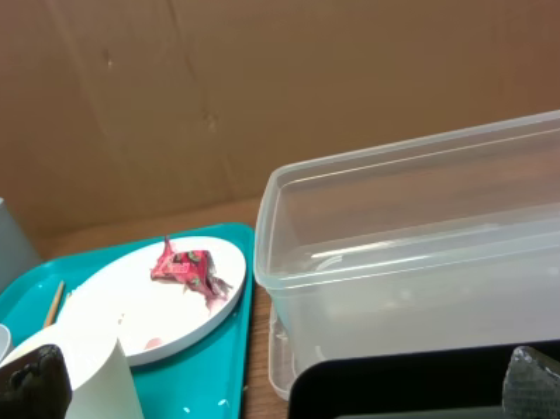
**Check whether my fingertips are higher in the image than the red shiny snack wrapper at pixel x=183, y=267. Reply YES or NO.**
NO

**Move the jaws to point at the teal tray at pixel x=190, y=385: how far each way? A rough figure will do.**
Left: 3 inches; down: 8 inches

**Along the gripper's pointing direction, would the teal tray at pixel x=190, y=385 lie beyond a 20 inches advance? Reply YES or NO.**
NO

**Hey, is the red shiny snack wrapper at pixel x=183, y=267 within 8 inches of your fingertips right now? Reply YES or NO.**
NO

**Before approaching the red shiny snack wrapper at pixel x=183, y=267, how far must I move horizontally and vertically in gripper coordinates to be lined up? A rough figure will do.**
Left: 4 inches; down: 6 inches

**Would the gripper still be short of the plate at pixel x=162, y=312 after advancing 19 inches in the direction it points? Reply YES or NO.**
NO

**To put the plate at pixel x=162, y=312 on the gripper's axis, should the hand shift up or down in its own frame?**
Down

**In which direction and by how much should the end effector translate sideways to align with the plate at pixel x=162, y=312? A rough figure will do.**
Left: 5 inches

